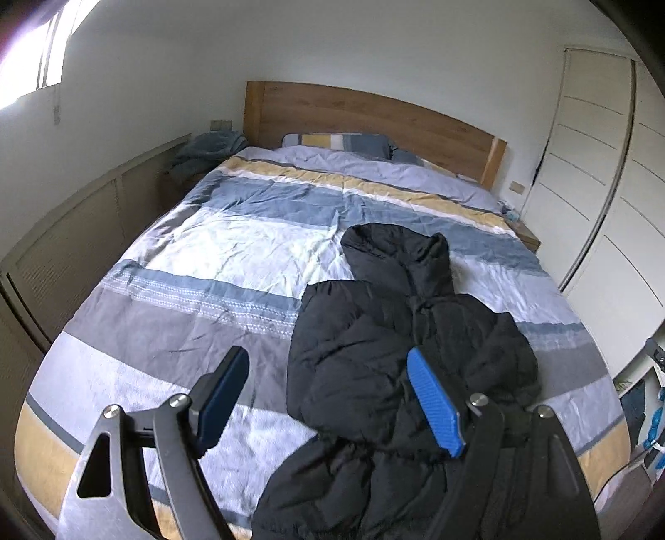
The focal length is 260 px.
* **pixel (182, 228) depth value:** 68 cm.
* **pixel (274, 353) depth value:** 44 cm.
* **estimated depth of pixel (487, 154):** 146 cm.
* **closer: pixel (165, 277) or pixel (388, 445):** Pixel (388, 445).
* **lens-to-pixel (411, 408) distance:** 31 cm.
